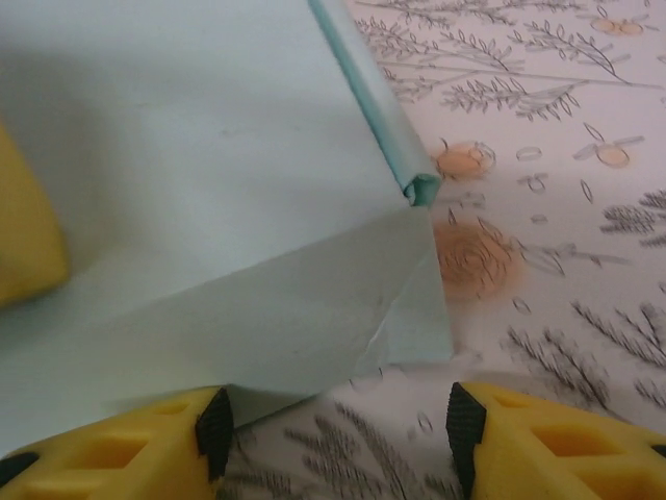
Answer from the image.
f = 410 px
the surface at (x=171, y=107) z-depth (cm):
9.3
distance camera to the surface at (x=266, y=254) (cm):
7.9
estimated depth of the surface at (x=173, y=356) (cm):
8.2
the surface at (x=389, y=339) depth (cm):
9.7
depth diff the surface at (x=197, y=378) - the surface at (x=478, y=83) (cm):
-7.3
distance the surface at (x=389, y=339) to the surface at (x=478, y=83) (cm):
11.4
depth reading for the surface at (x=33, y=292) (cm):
6.9
